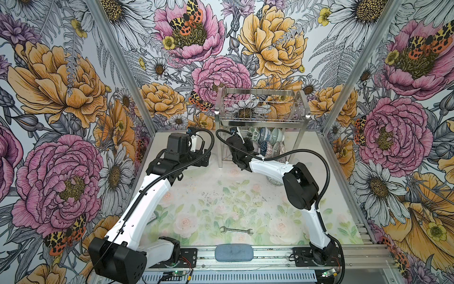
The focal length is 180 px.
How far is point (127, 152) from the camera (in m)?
0.96
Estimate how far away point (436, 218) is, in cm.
60.2
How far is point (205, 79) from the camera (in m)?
0.98
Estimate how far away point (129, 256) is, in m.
0.38
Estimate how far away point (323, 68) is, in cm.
94.9
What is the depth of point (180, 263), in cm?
73.3
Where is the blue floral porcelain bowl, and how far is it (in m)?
(268, 133), 1.053 m
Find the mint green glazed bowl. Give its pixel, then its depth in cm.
(277, 135), 105.2 cm
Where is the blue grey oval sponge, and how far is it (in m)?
(223, 253), 0.745 m
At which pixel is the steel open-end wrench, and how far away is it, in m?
(225, 229), 0.822 m
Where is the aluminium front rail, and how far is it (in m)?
(356, 257), 0.783 m
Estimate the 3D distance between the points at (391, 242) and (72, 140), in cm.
131.8
